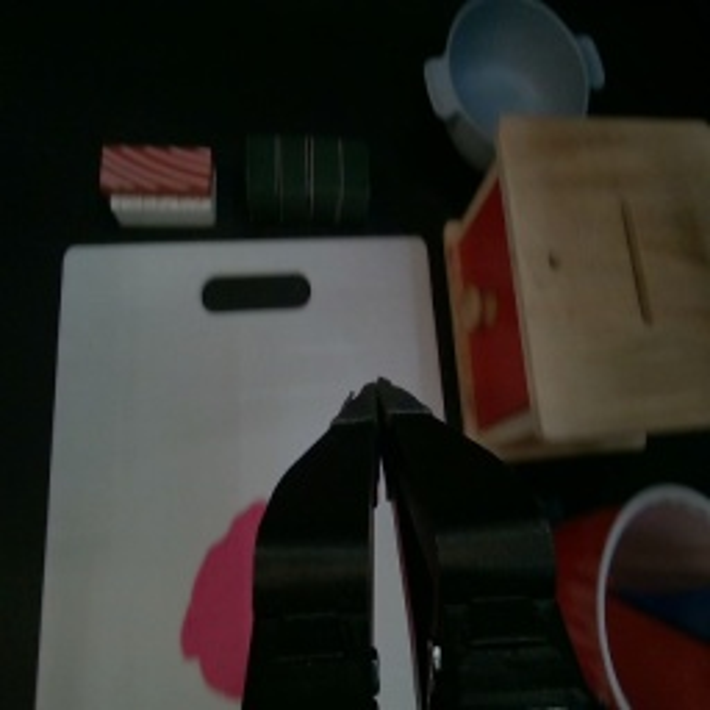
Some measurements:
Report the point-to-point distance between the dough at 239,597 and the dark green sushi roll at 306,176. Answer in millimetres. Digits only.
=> 243
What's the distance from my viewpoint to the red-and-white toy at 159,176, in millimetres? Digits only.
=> 333
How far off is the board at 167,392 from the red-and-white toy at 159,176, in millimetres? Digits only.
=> 125
